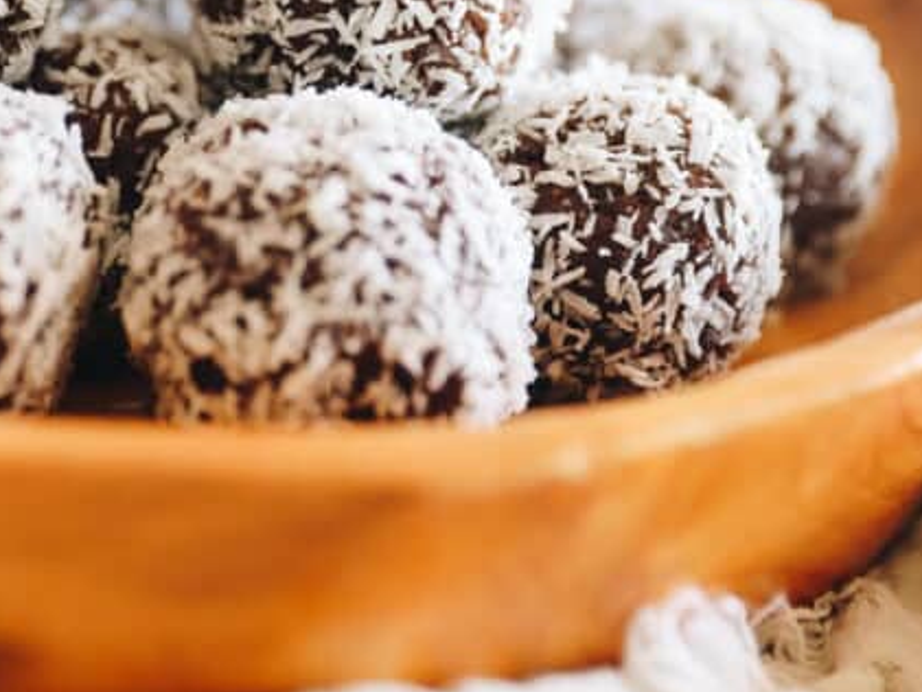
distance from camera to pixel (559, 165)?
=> 291mm or so.
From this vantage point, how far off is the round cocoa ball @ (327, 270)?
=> About 269mm from the camera.
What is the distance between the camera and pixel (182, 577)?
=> Close to 254mm.
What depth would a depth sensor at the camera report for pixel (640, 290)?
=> I'd say 288mm.
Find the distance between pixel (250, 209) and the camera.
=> About 272mm from the camera.
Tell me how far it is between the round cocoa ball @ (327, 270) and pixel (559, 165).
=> Approximately 32mm.
